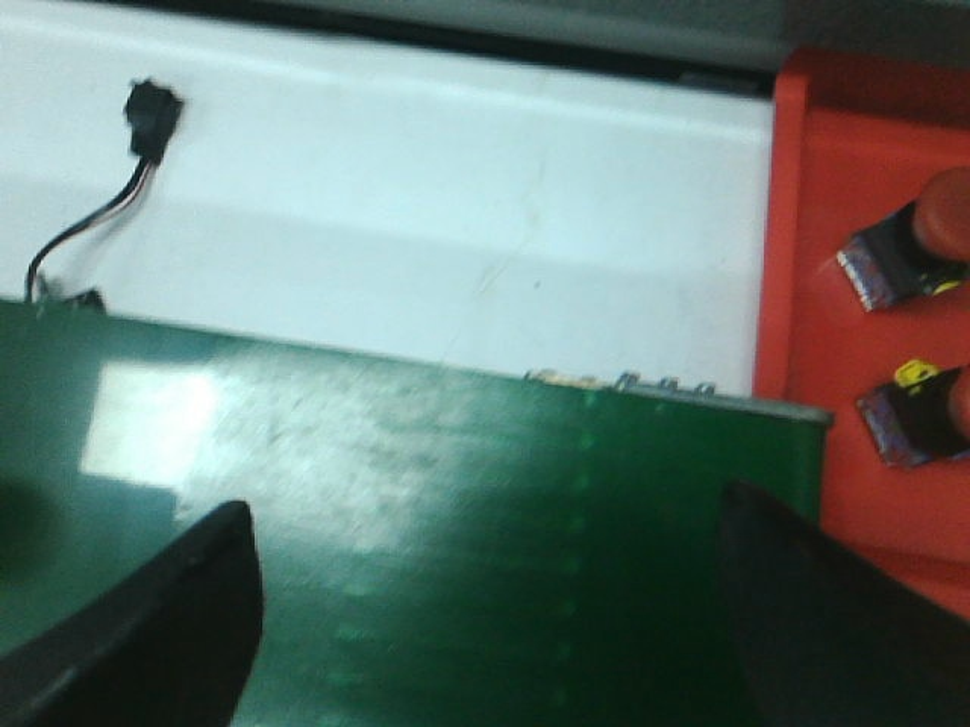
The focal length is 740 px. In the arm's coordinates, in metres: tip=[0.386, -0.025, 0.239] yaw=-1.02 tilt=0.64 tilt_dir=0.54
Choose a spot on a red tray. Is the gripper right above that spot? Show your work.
Red tray: pixel (867, 127)
Going straight down, the gripper lands at: (495, 557)
Gap right in the picture ≈ 0.187 m
Gap up in the picture ≈ 0.199 m
Picture right, in the arm's axes = (cos(yaw), sin(yaw)) = (cos(-1.02), sin(-1.02)) = (0.523, -0.852)
Picture up, in the arm's axes = (-sin(yaw), cos(yaw)) = (0.852, 0.523)
Move = gap right × picture right + gap up × picture up = 0.187 × (0.523, -0.852) + 0.199 × (0.852, 0.523) = (0.267, -0.055) m
New position = tip + move = (0.386, -0.025) + (0.267, -0.055) = (0.653, -0.080) m
Distance to move = √(0.267² + (-0.055)²) = 0.273 m
Lined up (within 0.02 m)? 0.273 ≥ 0.02, so no
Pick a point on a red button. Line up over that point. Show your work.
Red button: pixel (941, 220)
Going straight down, the gripper lands at: (495, 557)
Gap right in the picture ≈ 0.170 m
Gap up in the picture ≈ 0.118 m
Picture right, in the arm's axes = (cos(yaw), sin(yaw)) = (cos(-1.02), sin(-1.02)) = (0.523, -0.852)
Picture up, in the arm's axes = (-sin(yaw), cos(yaw)) = (0.852, 0.523)
Move = gap right × picture right + gap up × picture up = 0.170 × (0.523, -0.852) + 0.118 × (0.852, 0.523) = (0.189, -0.083) m
New position = tip + move = (0.386, -0.025) + (0.189, -0.083) = (0.575, -0.108) m
Distance to move = √(0.189² + (-0.083)²) = 0.206 m
Lined up already (within 0.02 m)? 0.206 ≥ 0.02, so no
